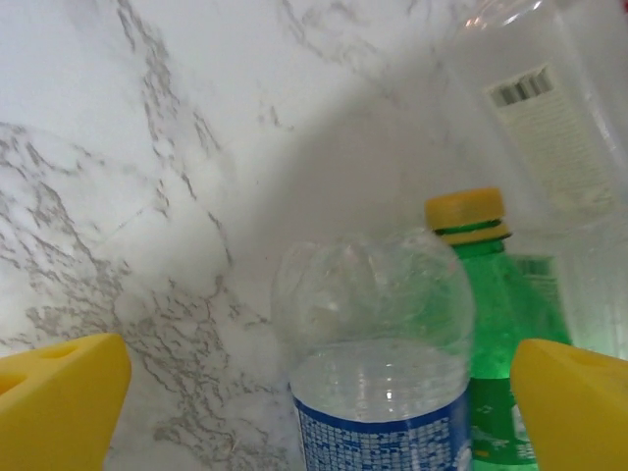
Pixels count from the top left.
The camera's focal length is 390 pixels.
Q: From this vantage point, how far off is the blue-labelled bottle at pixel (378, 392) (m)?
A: 0.104
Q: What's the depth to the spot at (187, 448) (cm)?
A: 12.5
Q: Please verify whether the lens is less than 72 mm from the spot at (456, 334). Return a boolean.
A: False
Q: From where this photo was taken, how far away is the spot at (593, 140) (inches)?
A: 6.9
